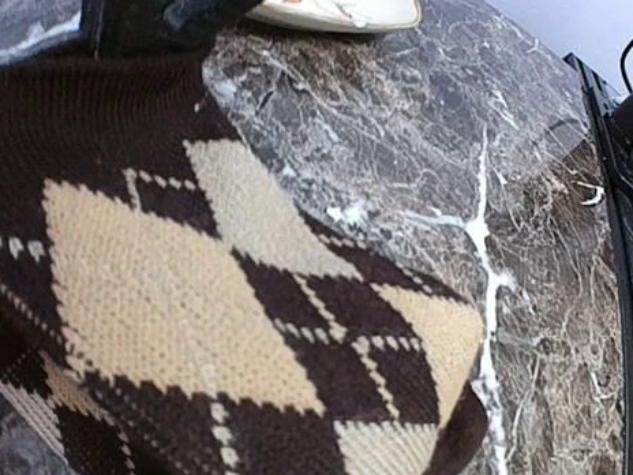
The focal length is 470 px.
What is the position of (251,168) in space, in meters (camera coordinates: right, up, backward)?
(-0.015, 0.016, -0.104)

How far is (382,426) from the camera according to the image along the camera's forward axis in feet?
0.24

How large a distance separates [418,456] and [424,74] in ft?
0.85

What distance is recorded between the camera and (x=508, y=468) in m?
0.14

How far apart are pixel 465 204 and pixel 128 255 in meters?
0.18

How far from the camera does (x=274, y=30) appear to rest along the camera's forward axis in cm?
24.5

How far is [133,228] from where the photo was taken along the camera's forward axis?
7.1 centimetres

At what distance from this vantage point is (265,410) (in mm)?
64

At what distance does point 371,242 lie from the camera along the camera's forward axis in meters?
0.18

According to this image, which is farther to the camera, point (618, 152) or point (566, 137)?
point (618, 152)

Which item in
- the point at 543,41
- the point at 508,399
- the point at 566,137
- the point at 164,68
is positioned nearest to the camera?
the point at 164,68

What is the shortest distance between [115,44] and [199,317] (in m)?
0.05

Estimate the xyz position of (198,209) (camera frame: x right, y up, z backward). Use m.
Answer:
(-0.022, 0.005, -0.087)

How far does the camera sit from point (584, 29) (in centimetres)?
53.1

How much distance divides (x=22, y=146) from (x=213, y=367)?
4.8cm

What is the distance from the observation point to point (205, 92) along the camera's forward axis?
0.11m

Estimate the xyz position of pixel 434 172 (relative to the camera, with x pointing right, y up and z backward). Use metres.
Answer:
(0.058, 0.032, -0.225)

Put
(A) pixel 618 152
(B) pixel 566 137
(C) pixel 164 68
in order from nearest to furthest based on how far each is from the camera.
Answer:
(C) pixel 164 68 → (B) pixel 566 137 → (A) pixel 618 152

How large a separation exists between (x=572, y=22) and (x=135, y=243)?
2.188 feet

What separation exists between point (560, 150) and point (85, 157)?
33.4 centimetres

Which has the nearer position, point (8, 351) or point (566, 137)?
point (8, 351)

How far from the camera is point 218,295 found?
0.07 metres

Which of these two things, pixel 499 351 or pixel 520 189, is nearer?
pixel 499 351
